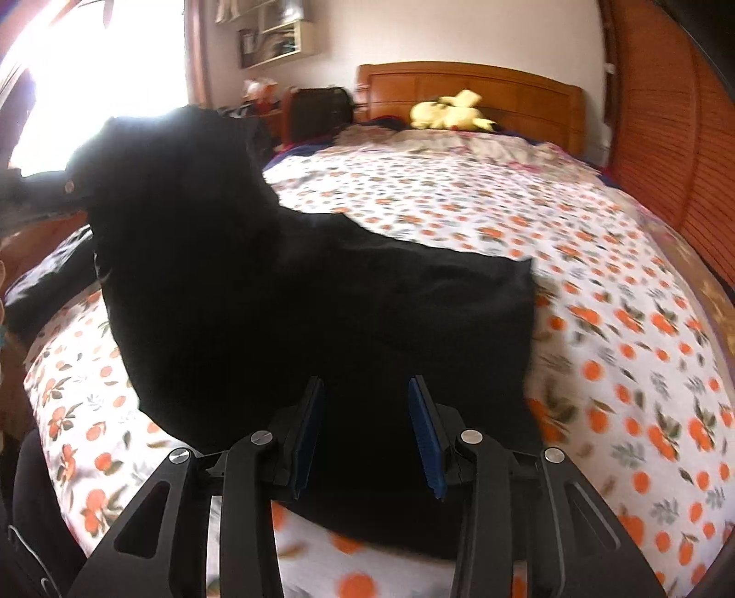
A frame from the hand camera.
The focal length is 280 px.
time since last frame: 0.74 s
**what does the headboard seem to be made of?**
it seems to be made of wood.

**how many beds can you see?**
there's one bed.

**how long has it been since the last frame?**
0.74 seconds

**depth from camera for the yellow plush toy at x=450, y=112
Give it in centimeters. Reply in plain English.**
Close to 125.2 cm.

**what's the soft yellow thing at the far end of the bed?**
it looks like a yellow plush toy.

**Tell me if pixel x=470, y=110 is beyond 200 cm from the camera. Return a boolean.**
false

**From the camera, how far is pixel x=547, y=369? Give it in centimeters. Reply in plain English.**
Maybe 21.9 cm.

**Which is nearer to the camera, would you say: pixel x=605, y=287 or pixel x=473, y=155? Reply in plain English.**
Pixel x=605, y=287 is closer.

